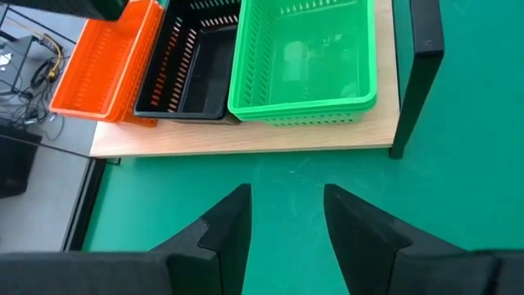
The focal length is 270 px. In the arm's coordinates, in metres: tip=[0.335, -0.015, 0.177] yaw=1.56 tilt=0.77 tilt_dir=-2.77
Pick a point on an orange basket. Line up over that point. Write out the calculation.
Orange basket: pixel (97, 90)
Spot straight below the gripper: (336, 226)
Gap right in the picture ≈ -0.296 m
Gap up in the picture ≈ 0.183 m
Picture right, in the arm's axes = (cos(yaw), sin(yaw)) = (cos(1.56), sin(1.56)) = (0.011, 1.000)
Picture up, in the arm's axes = (-sin(yaw), cos(yaw)) = (-1.000, 0.011)
Move = gap right * picture right + gap up * picture up = -0.296 * (0.011, 1.000) + 0.183 * (-1.000, 0.011) = (-0.186, -0.294) m
New position = tip + move = (0.335, -0.015) + (-0.186, -0.294) = (0.149, -0.309) m
Length of the move = sqrt((-0.186)^2 + (-0.294)^2) = 0.348 m
Lined up before moving (within 0.02 m)? 0.348 >= 0.02, so no
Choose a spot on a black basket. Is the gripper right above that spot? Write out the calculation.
Black basket: pixel (184, 91)
Spot straight below the gripper: (336, 226)
Gap right in the picture ≈ -0.169 m
Gap up in the picture ≈ 0.168 m
Picture right, in the arm's axes = (cos(yaw), sin(yaw)) = (cos(1.56), sin(1.56)) = (0.011, 1.000)
Picture up, in the arm's axes = (-sin(yaw), cos(yaw)) = (-1.000, 0.011)
Move = gap right * picture right + gap up * picture up = -0.169 * (0.011, 1.000) + 0.168 * (-1.000, 0.011) = (-0.170, -0.167) m
New position = tip + move = (0.335, -0.015) + (-0.170, -0.167) = (0.165, -0.182) m
Length of the move = sqrt((-0.170)^2 + (-0.167)^2) = 0.238 m
Lined up (within 0.02 m)? 0.238 >= 0.02, so no
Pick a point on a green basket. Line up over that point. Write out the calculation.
Green basket: pixel (304, 74)
Spot straight below the gripper: (336, 226)
Gap right in the picture ≈ -0.012 m
Gap up in the picture ≈ 0.148 m
Picture right, in the arm's axes = (cos(yaw), sin(yaw)) = (cos(1.56), sin(1.56)) = (0.011, 1.000)
Picture up, in the arm's axes = (-sin(yaw), cos(yaw)) = (-1.000, 0.011)
Move = gap right * picture right + gap up * picture up = -0.012 * (0.011, 1.000) + 0.148 * (-1.000, 0.011) = (-0.148, -0.010) m
New position = tip + move = (0.335, -0.015) + (-0.148, -0.010) = (0.187, -0.025) m
Length of the move = sqrt((-0.148)^2 + (-0.010)^2) = 0.148 m
Lined up before moving (within 0.02 m)? 0.148 >= 0.02, so no
